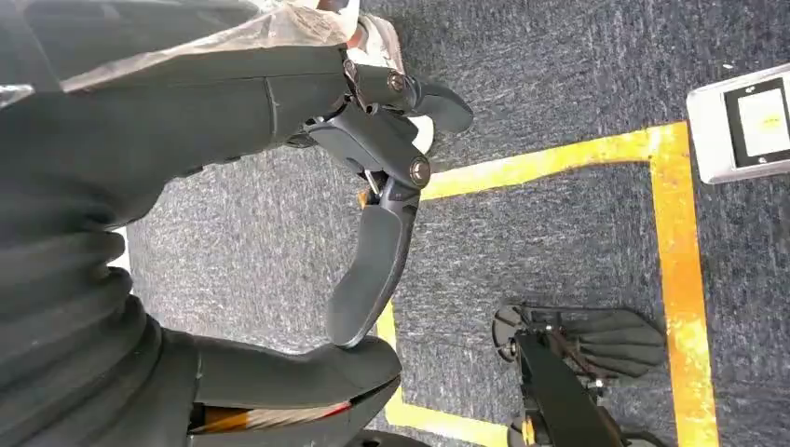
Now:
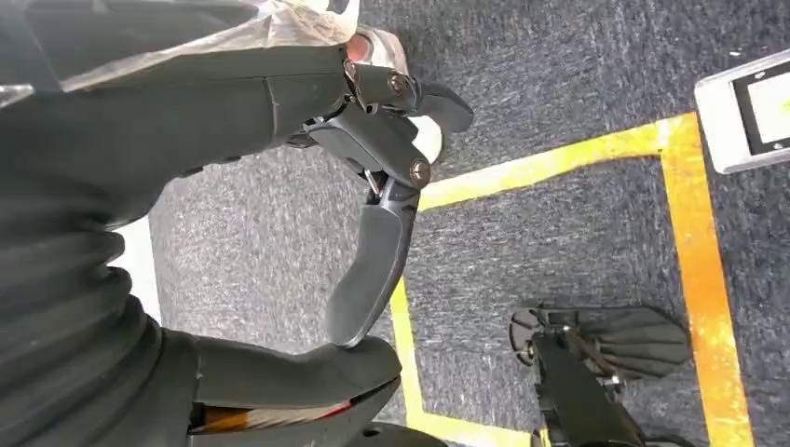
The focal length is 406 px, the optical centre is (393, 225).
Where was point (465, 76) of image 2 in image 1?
[460, 70]
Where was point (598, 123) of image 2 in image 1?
[591, 126]
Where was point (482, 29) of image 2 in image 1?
[479, 23]
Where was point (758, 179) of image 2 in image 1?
[741, 191]
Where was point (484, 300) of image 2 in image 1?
[468, 295]
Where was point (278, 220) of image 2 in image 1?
[260, 205]
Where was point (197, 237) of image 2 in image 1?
[175, 217]
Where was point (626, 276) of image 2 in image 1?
[609, 278]
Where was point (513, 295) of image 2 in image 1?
[497, 292]
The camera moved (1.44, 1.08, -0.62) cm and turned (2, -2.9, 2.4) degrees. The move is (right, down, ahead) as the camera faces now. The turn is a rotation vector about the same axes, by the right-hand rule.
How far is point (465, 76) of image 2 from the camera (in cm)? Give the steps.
In image 1: (460, 70)
Lens distortion: small
Corrected for the turn = (460, 70) rotated by (-2, 2.9, -2.4) degrees = (474, 82)
Parallax in x = 474 - 465 = 9 px, too small to triangulate
Depth by eye ≈ 68.7 cm
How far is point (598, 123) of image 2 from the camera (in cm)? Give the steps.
In image 1: (591, 126)
Lens distortion: small
Corrected for the turn = (591, 126) rotated by (-2, 2.9, -2.4) degrees = (611, 130)
Parallax in x = 611 - 598 = 13 px
Pixels from centre = 611 - 393 = 218 px
Depth = (focal length * move right - pixels from centre * move ahead) / parallax = (406 * 1.44 - 218 * (-0.62)) / 13 = (584.64 - (-135.16)) / 13 = 719.8 / 13 = 55.4 cm
